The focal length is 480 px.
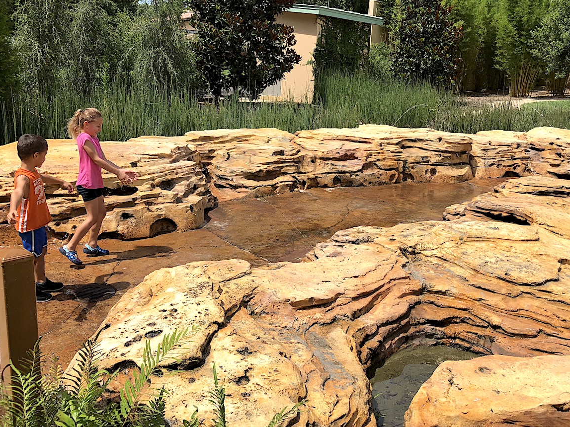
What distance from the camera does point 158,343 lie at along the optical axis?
228cm

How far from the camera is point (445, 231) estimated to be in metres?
4.08

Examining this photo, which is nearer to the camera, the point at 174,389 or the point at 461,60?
the point at 174,389

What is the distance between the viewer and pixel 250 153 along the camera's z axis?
7.04 m

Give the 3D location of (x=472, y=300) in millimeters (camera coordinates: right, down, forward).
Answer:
(1357, 629, 3423)

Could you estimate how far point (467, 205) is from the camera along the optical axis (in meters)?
5.14

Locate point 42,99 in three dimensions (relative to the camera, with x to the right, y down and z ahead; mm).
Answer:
(-3555, -1677, 7011)

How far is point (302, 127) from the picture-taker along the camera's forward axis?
912 cm

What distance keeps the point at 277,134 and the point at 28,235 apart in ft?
15.9

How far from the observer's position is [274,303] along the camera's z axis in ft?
9.39

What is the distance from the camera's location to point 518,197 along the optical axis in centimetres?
523

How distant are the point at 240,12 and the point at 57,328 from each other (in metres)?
8.45

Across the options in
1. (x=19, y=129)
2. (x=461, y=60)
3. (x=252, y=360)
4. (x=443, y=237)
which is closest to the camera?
(x=252, y=360)

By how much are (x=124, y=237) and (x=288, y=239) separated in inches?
66.7

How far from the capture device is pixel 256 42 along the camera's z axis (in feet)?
33.0

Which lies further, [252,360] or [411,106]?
[411,106]

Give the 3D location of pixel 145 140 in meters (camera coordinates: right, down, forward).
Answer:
(-1.90, -1.00, 6.52)

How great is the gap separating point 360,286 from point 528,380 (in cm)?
117

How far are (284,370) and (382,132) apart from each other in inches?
260

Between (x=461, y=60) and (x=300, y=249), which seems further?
(x=461, y=60)

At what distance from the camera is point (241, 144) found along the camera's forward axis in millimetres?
7231

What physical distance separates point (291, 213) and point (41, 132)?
148 inches

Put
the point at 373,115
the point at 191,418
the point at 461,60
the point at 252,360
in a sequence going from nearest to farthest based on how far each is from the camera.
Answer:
the point at 191,418 → the point at 252,360 → the point at 373,115 → the point at 461,60
